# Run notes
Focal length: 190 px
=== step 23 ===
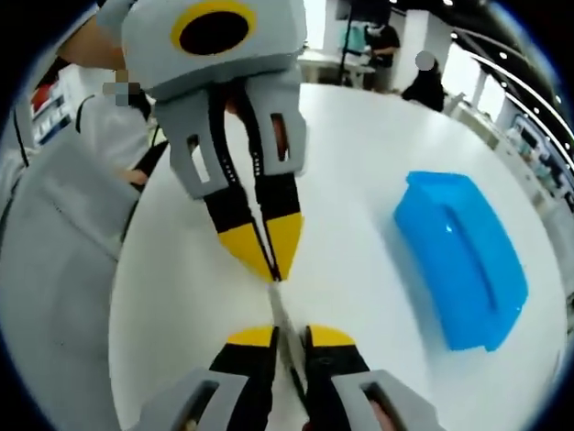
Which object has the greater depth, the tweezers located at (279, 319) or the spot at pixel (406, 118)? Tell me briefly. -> Probably the spot at pixel (406, 118).
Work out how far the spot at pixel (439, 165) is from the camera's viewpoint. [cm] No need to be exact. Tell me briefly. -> 27 centimeters.
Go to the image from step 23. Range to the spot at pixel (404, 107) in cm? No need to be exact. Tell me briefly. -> It's 48 centimeters away.
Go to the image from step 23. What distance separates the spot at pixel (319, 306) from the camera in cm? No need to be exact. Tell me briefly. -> I'd say 13 centimeters.
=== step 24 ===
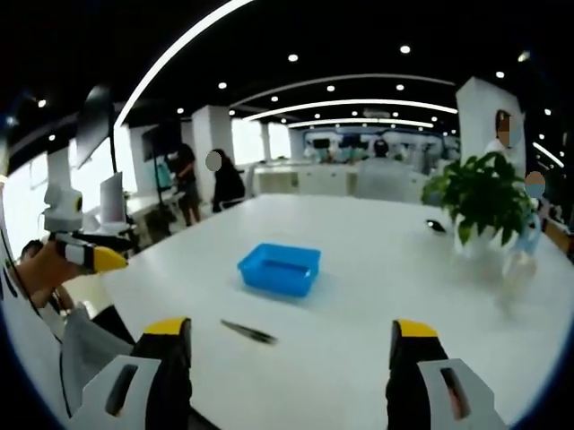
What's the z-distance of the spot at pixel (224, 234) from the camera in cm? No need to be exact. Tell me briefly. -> That's 73 centimeters.
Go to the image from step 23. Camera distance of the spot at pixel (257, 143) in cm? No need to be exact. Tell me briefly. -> It's 10 centimeters away.
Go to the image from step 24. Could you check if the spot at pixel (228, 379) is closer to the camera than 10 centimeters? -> no
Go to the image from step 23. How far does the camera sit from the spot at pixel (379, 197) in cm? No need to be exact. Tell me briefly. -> Roughly 21 centimeters.
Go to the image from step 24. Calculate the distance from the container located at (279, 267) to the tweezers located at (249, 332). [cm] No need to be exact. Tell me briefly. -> 21 centimeters
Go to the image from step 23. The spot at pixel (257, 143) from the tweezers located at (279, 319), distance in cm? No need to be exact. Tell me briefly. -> About 12 centimeters.
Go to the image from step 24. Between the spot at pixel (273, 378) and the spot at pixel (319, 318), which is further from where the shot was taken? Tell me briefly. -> The spot at pixel (319, 318) is deeper.
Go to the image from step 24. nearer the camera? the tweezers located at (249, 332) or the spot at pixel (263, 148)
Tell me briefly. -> That would be the tweezers located at (249, 332).
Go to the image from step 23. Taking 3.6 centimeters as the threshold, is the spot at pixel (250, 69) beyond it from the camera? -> yes
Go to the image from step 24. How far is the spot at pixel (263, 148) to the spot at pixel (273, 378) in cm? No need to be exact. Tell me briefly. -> Approximately 588 centimeters.
